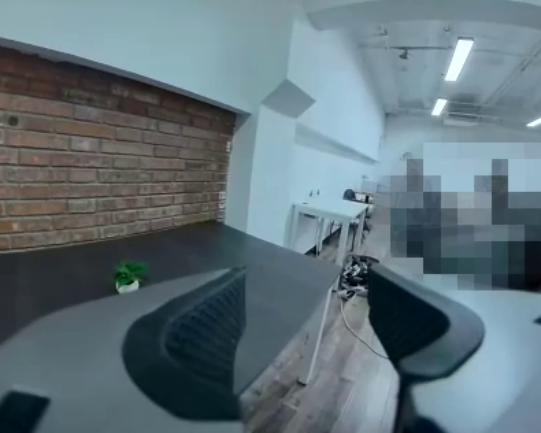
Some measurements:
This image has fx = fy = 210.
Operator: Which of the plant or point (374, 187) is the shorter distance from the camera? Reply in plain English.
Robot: Of the plant and point (374, 187), the shallower in depth is the plant.
